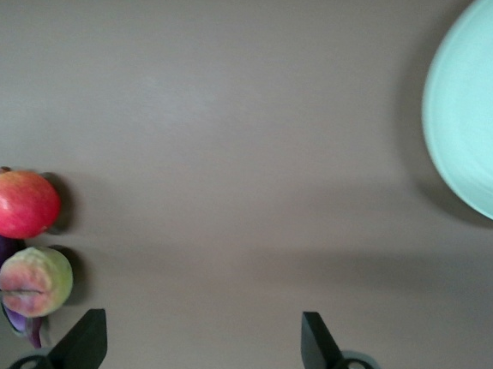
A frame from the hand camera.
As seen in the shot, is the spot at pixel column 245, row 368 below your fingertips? yes
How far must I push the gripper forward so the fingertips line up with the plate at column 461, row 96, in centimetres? approximately 14.7 cm
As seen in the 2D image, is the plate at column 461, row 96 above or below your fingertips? above
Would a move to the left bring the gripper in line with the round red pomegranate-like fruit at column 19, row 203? yes
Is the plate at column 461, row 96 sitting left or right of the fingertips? right
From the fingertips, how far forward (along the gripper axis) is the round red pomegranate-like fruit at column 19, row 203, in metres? approximately 0.201 m
